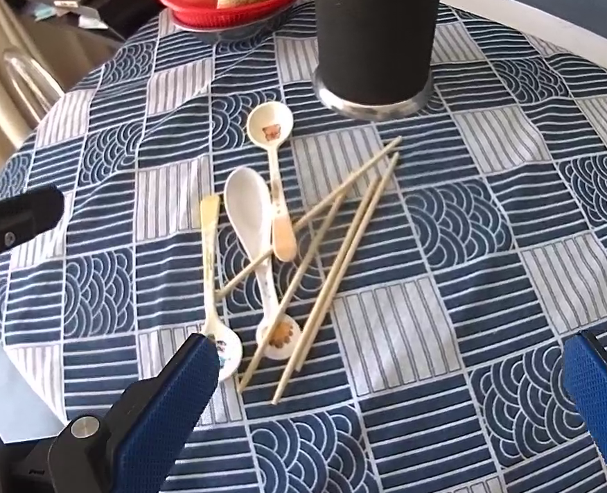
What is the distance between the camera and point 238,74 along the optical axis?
1.346 ft

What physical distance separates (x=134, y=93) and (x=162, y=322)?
260mm

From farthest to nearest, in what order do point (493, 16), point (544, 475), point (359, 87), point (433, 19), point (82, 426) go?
point (493, 16) > point (359, 87) > point (433, 19) > point (544, 475) > point (82, 426)

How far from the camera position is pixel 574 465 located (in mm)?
212

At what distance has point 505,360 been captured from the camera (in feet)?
0.841

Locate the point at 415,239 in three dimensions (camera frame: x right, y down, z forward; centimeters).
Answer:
(8.2, -0.5, 30.7)

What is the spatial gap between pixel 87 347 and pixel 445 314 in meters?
0.268

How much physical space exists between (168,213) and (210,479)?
0.678 ft

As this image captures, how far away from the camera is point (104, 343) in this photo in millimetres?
297

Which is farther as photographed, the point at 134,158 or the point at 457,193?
the point at 134,158

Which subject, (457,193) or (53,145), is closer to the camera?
(457,193)

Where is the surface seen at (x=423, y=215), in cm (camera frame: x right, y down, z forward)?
(9.1, -2.3, 31.6)

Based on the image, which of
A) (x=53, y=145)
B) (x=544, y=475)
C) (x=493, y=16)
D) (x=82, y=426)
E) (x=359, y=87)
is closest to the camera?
(x=82, y=426)

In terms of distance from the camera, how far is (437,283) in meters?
0.287

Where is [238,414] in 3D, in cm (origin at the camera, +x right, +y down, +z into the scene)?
(-4.6, 11.0, 26.4)

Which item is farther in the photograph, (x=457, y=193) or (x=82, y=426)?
(x=457, y=193)

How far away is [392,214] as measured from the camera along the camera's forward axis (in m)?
0.319

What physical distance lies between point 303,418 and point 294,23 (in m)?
0.406

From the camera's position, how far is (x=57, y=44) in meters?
0.880

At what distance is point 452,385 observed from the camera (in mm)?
254

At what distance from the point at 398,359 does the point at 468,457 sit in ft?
0.264

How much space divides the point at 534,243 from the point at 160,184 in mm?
315

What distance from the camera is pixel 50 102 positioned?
2.005ft
